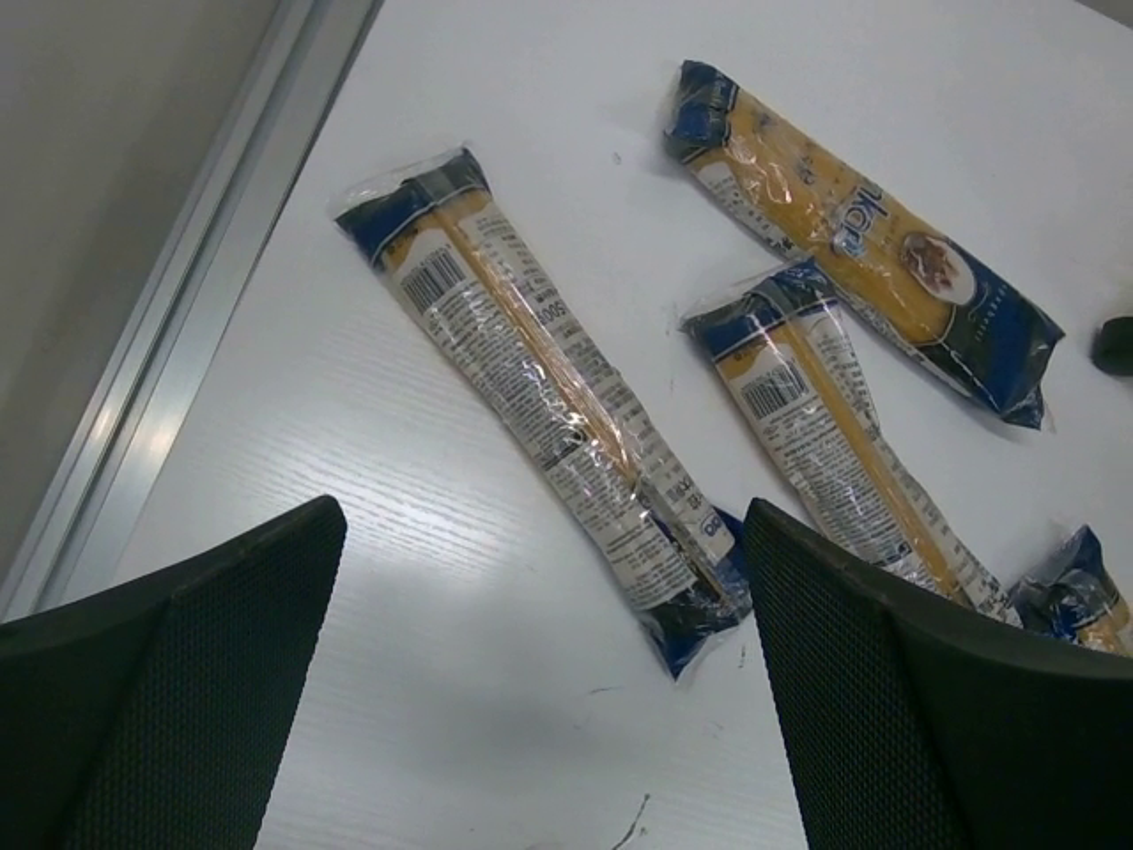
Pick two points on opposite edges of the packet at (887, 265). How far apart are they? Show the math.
Real size ≈ 26.4 cm
Endpoints: (675, 104), (1040, 381)
Apparent size = √((1040 - 675)² + (381 - 104)²) = 458 px
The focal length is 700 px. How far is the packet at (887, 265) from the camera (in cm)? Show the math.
Distance = focal length · real size / apparent size = 700 · 26.4 / 458 = 40.3 cm
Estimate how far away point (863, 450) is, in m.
0.36
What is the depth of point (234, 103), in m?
0.38
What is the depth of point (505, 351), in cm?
33.0
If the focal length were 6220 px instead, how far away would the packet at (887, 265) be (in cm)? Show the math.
Distance = focal length · real size / apparent size = 6220 · 26.4 / 458 = 358.5 cm
